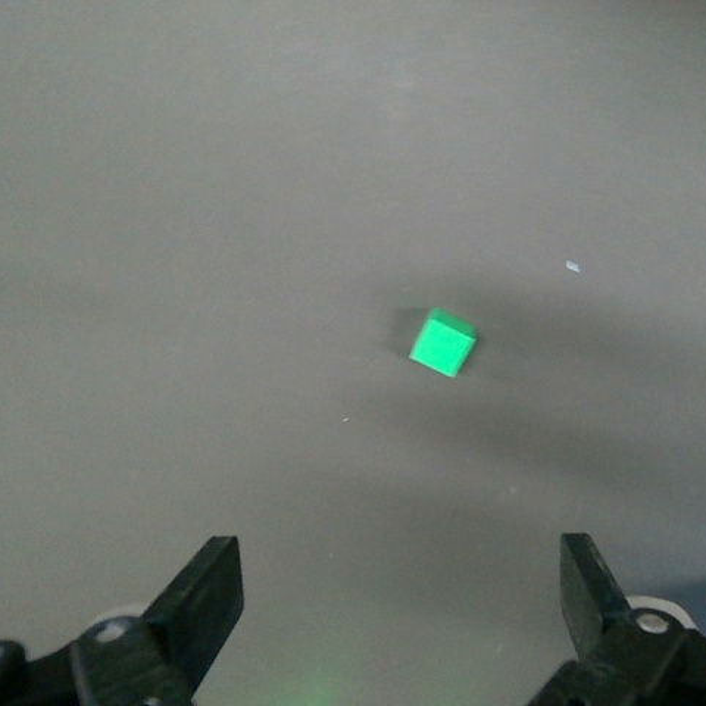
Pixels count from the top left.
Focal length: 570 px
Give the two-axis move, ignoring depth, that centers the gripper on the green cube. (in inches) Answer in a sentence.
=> Shift 0.6 inches right and 2.0 inches up.
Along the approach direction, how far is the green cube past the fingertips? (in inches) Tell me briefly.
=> 10.7 inches.
